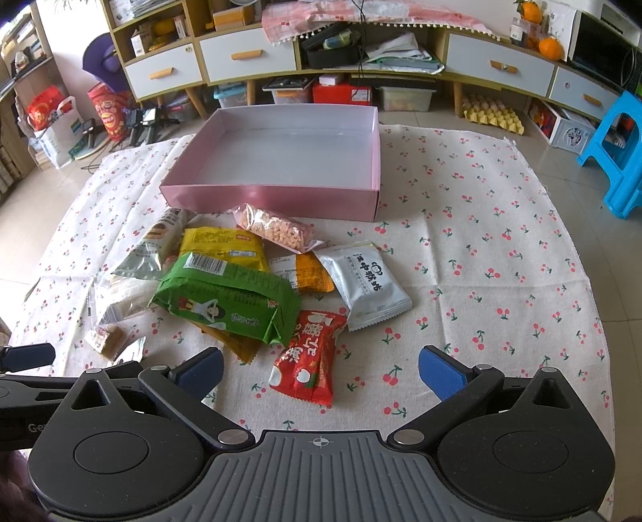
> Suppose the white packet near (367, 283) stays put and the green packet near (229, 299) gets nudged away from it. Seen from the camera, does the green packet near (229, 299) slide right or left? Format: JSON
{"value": "left"}
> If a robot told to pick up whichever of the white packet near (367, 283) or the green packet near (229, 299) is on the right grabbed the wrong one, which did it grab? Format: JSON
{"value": "the green packet"}
